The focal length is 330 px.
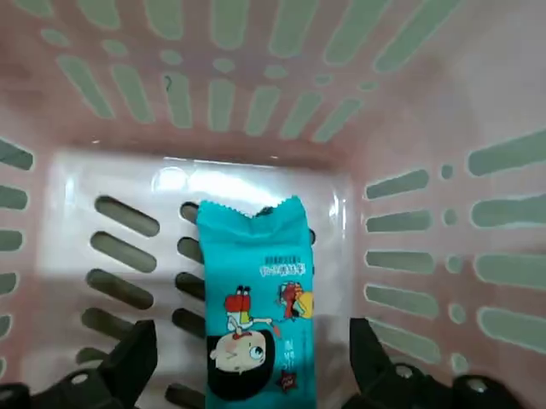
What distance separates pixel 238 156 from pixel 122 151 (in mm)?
59

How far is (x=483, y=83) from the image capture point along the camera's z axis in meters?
0.09

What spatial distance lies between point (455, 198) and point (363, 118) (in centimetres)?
5.0

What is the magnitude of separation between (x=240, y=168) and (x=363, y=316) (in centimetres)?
9.8

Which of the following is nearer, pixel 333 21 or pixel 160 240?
pixel 333 21

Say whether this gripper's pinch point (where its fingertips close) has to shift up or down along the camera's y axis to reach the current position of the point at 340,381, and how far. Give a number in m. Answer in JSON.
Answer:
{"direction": "down", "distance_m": 0.037}

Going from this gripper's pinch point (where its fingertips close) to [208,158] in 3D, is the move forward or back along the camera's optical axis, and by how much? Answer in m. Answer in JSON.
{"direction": "forward", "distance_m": 0.019}

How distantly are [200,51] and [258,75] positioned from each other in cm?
2.0

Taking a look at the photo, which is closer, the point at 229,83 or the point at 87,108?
the point at 229,83

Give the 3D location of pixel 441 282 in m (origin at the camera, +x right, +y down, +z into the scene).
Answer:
(0.055, 0.025, 0.108)

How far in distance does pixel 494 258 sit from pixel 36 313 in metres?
0.18

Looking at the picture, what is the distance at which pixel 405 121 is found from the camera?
0.12 m

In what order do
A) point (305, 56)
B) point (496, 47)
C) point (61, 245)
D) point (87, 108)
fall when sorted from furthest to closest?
1. point (61, 245)
2. point (87, 108)
3. point (305, 56)
4. point (496, 47)

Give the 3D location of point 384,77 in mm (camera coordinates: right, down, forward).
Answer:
(36, -42, 107)

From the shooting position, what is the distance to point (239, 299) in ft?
0.44

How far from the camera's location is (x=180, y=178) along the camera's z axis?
0.569 feet

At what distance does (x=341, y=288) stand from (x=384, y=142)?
80 mm

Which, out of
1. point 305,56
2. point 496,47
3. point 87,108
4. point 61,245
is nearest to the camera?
point 496,47

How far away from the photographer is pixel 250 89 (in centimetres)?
12.0

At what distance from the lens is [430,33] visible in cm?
8.5

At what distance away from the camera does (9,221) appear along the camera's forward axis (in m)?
0.13

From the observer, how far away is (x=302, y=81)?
113mm

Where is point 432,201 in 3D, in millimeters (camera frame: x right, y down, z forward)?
(56, -2, 116)

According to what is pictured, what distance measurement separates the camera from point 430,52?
0.09 meters

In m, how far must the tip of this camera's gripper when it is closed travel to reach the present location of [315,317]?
0.04

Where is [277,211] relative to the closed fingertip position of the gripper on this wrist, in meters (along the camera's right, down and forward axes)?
(0.010, -0.052, 0.001)

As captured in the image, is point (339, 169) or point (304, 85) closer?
point (304, 85)
